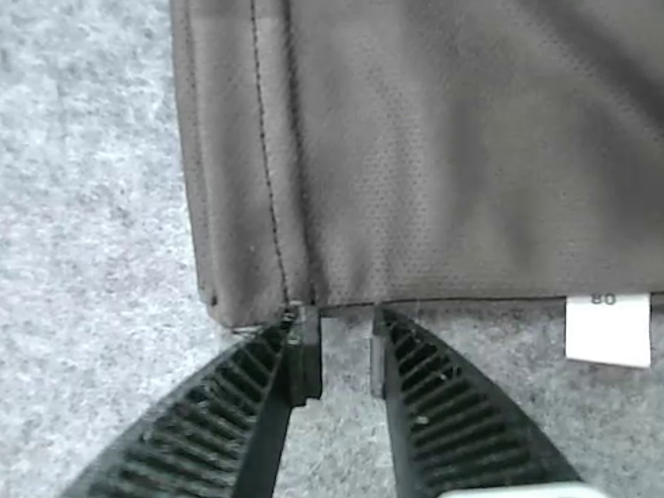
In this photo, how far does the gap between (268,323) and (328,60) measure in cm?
5.4

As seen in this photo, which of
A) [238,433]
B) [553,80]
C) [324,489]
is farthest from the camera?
[324,489]

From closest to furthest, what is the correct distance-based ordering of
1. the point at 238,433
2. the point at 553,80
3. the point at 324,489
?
the point at 238,433 → the point at 553,80 → the point at 324,489

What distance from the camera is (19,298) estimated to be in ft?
0.46

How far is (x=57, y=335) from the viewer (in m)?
0.14

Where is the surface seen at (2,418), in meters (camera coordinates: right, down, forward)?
(-0.076, 0.039, 0.147)

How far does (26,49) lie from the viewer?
0.427 ft

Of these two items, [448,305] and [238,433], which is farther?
[448,305]

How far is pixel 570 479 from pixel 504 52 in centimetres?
8.0

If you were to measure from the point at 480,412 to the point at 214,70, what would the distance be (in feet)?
0.26

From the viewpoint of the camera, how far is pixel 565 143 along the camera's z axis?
12.3cm

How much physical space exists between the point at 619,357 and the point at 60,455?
12.7 cm

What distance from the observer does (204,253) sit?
13.0 centimetres

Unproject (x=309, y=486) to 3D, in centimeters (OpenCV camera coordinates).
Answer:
(-0.5, 5.4, 14.3)

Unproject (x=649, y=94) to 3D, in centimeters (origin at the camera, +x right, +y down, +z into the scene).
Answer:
(6.2, -3.0, 12.0)

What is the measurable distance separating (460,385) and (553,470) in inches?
0.81

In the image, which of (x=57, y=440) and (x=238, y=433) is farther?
(x=57, y=440)

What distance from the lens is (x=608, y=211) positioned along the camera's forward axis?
12.4 cm

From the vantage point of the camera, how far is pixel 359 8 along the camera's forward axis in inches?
4.77

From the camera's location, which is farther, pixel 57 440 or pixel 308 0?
pixel 57 440

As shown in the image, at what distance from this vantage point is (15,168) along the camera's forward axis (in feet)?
0.44

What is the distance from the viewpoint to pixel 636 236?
12.5 centimetres

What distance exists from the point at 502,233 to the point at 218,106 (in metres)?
0.06
